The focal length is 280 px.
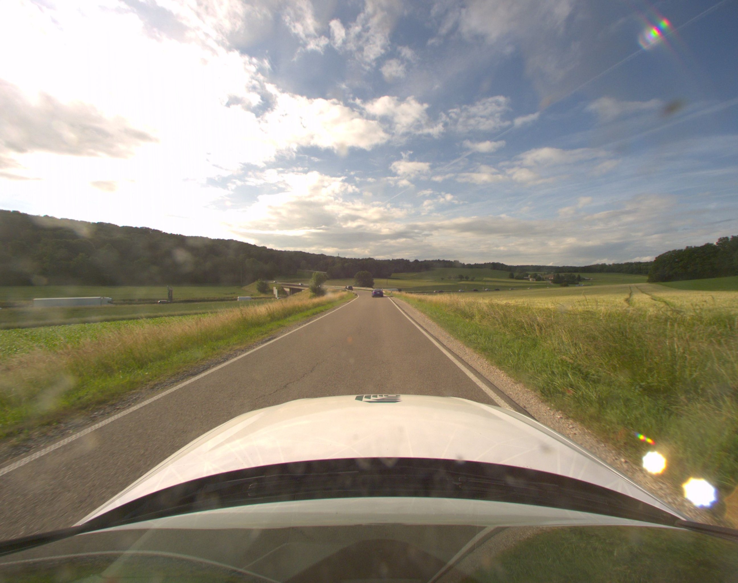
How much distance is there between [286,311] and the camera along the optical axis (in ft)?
55.7

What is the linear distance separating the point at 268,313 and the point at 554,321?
491 inches

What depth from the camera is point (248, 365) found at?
5.75 meters

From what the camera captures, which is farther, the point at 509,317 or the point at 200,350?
the point at 509,317

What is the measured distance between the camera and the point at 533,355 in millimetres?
5766

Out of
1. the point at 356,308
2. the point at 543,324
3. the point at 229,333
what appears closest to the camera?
the point at 543,324

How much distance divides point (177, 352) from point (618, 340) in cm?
977

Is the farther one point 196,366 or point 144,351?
point 144,351

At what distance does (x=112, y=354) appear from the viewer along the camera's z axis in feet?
20.0

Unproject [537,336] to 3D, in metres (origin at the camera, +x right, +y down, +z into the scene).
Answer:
(4.51, 1.27, 7.64)

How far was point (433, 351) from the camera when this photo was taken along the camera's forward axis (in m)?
6.81

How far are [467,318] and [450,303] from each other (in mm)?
3588

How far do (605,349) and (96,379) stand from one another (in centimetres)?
857

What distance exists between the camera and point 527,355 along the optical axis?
5.56 m

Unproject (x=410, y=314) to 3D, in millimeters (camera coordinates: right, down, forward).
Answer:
(2293, 1545, 17527)

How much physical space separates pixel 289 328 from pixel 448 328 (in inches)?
259

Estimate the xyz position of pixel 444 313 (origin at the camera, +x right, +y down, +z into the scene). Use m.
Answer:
(4.10, 1.36, 16.22)

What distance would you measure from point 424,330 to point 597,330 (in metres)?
5.68

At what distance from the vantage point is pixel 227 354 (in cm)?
702

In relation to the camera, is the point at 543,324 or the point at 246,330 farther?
the point at 246,330

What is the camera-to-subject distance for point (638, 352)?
4.33m

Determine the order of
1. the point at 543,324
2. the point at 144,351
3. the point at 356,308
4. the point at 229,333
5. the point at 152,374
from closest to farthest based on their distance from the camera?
the point at 152,374 < the point at 144,351 < the point at 543,324 < the point at 229,333 < the point at 356,308

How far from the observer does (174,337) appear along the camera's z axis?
7.86 metres
